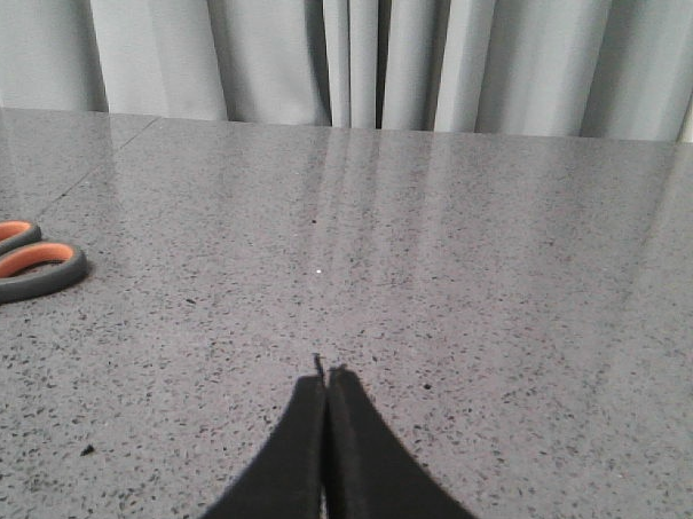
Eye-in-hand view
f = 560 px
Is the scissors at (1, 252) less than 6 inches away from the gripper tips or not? no
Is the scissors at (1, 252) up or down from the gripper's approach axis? down
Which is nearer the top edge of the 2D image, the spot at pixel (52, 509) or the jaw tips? the jaw tips
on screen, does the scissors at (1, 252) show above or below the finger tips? above
